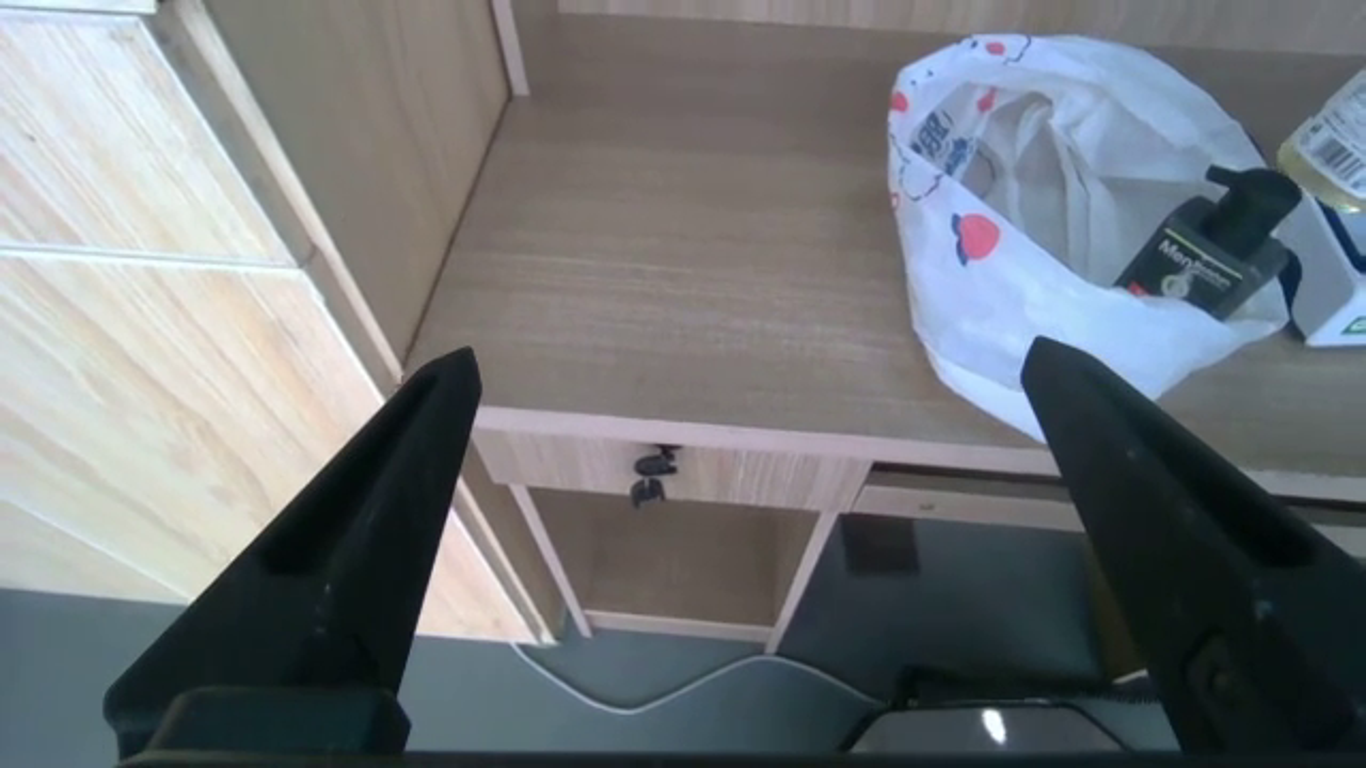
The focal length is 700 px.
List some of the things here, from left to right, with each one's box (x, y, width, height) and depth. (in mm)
black pump bottle: [1116, 166, 186, 154]; 403 mm
white box: [1276, 196, 90, 152]; 462 mm

